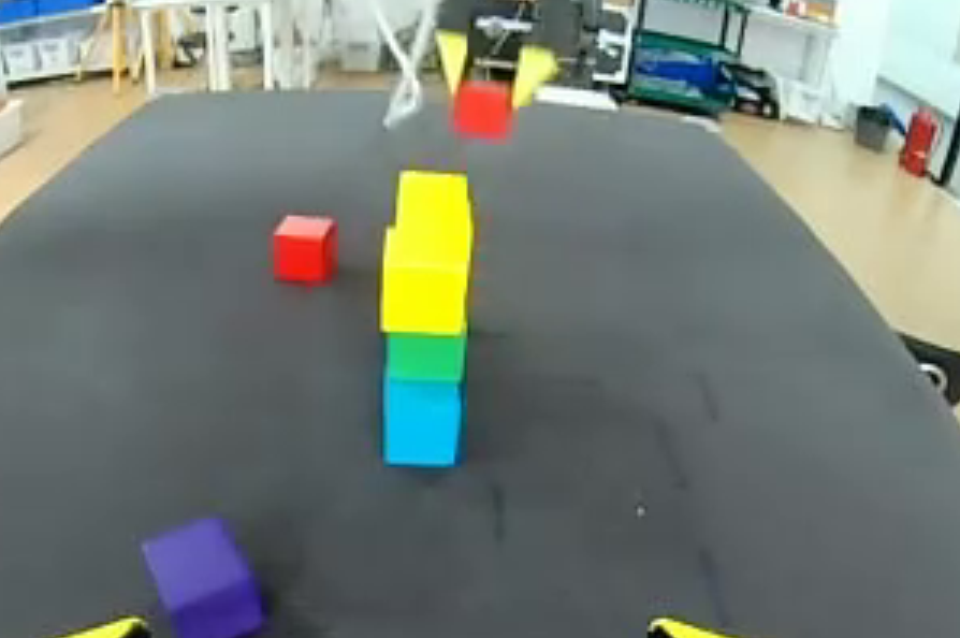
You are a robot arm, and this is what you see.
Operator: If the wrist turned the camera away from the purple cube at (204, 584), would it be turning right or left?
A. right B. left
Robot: A
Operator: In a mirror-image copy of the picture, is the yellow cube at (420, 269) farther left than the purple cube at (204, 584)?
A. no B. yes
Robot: B
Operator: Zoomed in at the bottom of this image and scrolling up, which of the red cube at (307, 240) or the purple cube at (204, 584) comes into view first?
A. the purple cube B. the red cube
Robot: A
